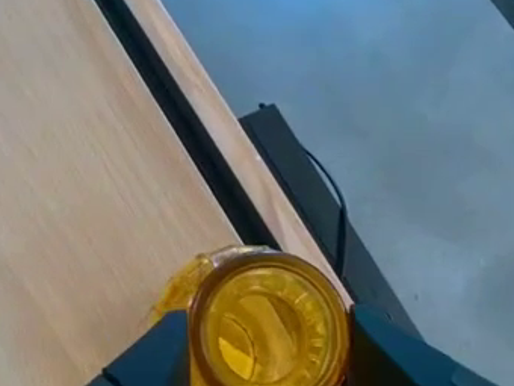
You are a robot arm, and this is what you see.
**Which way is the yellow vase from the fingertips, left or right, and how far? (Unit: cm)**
Looks like 0.2 centimeters to the left.

